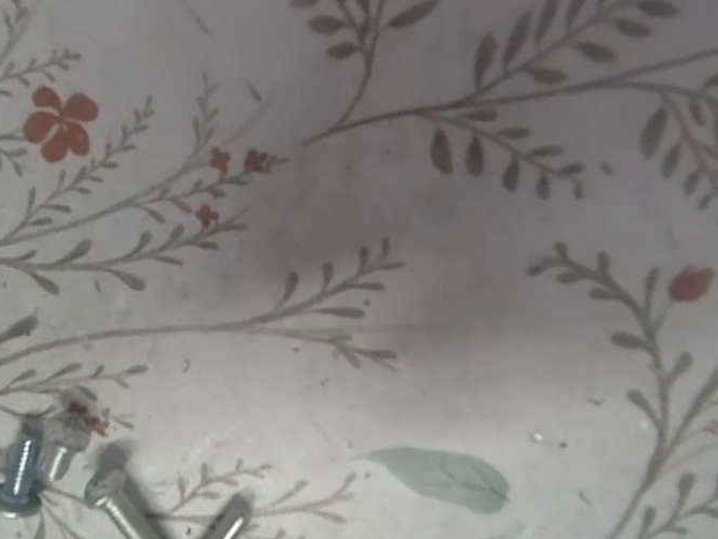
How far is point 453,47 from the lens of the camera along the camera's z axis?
0.123 m

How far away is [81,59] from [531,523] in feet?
0.379

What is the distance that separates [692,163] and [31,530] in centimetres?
14.3

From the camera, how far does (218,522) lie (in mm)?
145

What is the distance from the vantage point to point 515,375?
5.42 inches

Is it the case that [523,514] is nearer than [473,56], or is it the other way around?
[473,56]

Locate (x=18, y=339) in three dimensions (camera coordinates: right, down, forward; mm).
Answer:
(-70, 14, 138)

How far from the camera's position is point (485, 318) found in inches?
5.31

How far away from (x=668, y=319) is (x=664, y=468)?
26mm

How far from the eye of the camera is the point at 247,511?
0.146m

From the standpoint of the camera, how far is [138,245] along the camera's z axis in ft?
0.434

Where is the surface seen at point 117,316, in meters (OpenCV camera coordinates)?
(-0.048, 0.009, 0.136)

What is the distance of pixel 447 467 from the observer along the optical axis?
143mm

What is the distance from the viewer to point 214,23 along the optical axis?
0.401 feet

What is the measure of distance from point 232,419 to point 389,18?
7.5cm

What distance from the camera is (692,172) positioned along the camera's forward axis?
0.421 feet

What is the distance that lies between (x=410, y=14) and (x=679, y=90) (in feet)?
0.140

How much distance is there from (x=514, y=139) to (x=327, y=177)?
0.101 feet

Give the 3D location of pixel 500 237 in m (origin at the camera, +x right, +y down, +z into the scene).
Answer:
(0.022, -0.005, 0.131)
